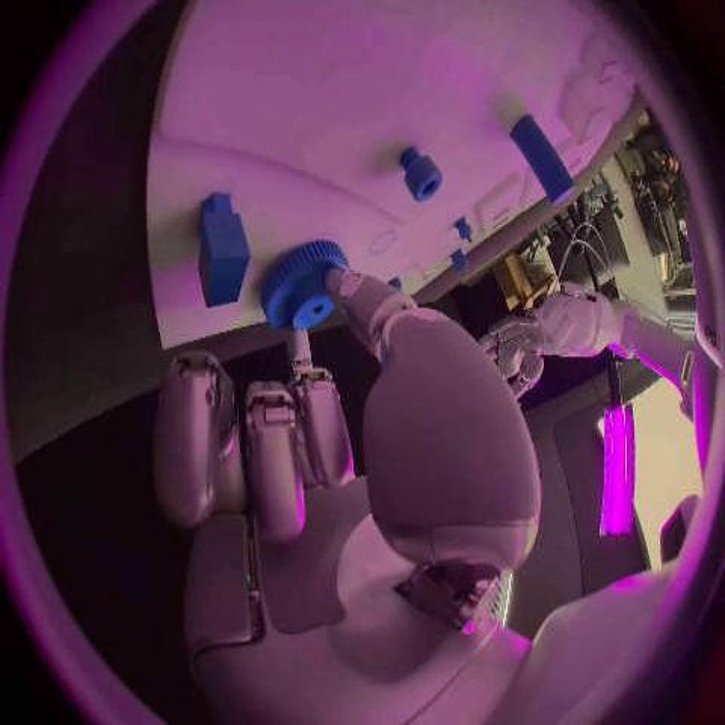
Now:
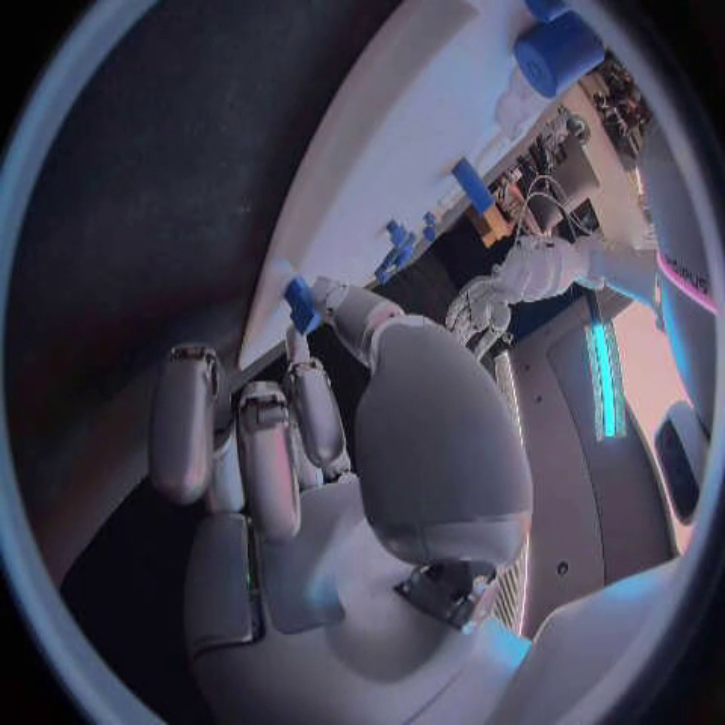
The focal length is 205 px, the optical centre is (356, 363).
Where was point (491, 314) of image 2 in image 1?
[522, 361]
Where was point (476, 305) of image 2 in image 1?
[505, 348]
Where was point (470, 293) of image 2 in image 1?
[500, 333]
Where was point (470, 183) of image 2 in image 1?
[539, 147]
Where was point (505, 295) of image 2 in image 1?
[538, 343]
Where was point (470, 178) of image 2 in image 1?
[539, 142]
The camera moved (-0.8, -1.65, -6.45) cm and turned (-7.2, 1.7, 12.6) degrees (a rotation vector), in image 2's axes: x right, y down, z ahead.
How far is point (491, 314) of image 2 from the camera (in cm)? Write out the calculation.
Match in image 1: (522, 361)
Lens distortion: too large to triangulate
Depth by eye ≈ 34.1 cm
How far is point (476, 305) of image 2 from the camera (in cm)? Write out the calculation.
Match in image 1: (505, 348)
Lens distortion: too large to triangulate
Depth by eye ≈ 36.5 cm
